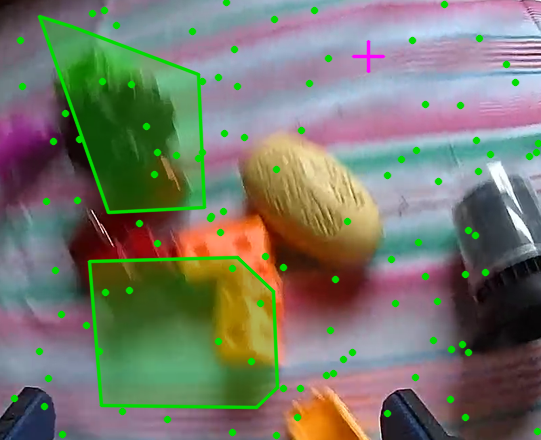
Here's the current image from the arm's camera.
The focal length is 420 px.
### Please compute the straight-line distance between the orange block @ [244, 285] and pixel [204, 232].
About 39 millimeters.

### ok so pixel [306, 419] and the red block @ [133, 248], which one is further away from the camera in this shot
The red block @ [133, 248].

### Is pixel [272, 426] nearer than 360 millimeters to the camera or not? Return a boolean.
True

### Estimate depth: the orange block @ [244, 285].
About 205 millimeters.

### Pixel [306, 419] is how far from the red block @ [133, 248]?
About 131 millimeters.

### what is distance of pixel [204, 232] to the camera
About 224 millimeters.

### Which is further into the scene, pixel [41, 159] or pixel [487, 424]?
Pixel [41, 159].

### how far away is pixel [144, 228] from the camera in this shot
About 242 millimeters.

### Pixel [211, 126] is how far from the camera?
About 266 millimeters.

